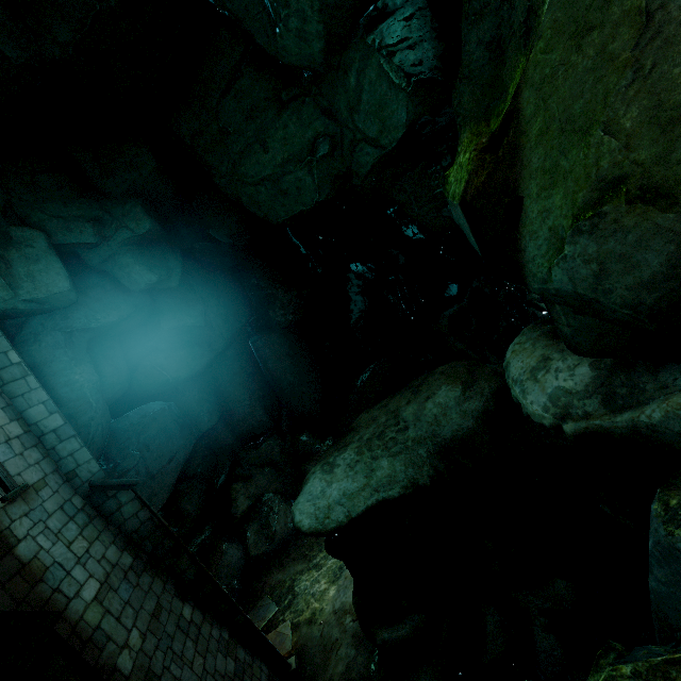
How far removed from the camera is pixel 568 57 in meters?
2.97

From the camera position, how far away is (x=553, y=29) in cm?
310

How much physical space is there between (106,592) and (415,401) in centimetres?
755

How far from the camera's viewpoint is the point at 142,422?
12594mm

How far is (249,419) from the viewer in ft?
55.6

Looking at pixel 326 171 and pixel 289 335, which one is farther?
pixel 289 335

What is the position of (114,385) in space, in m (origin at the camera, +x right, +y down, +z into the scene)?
(-7.28, 1.46, 10.97)

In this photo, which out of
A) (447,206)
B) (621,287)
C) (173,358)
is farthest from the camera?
(173,358)

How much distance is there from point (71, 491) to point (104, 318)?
4948mm

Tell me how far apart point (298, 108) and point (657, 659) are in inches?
375

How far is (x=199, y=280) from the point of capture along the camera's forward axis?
14742 millimetres

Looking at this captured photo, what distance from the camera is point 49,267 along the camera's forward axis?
835 cm

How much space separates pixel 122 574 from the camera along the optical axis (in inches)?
284

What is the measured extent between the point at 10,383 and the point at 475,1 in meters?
10.8

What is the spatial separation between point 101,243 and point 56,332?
268 cm

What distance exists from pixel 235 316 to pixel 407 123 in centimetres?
1199

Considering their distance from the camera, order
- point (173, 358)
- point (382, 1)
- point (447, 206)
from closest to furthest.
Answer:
point (382, 1)
point (447, 206)
point (173, 358)

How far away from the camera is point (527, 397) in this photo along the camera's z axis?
13.2ft

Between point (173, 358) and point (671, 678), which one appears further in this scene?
point (173, 358)

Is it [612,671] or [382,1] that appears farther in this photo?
[382,1]

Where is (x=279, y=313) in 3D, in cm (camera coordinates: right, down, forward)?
(-307, -136, 1708)

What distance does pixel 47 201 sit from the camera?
847 centimetres

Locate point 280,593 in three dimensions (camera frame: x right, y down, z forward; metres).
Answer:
(-2.30, 9.68, 13.05)
